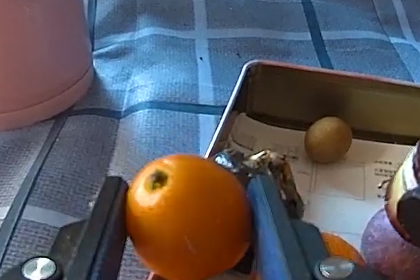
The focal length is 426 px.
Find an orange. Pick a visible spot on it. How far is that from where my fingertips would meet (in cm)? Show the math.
Where the fingertips would meet: pixel (187, 190), depth: about 13.1 cm
Orange: pixel (186, 216), depth: about 9.7 cm
Forward = object depth - fingertip depth = 9.7 - 13.1 = -3.4 cm
Right of the fingertips: about 0.0 cm
Down from the fingertips: about -0.2 cm
Total distance = sqrt(forward^2 + right^2 + down^2) = sqrt((-3.4)^2 + 0.0^2 + (-0.2)^2) = 3.4 cm
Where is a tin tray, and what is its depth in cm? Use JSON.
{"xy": [346, 91], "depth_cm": 24.5}
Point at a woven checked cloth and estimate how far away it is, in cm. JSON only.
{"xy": [339, 15], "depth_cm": 38.0}
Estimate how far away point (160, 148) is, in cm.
25.4
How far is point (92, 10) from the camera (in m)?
0.396
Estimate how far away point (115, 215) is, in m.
0.099
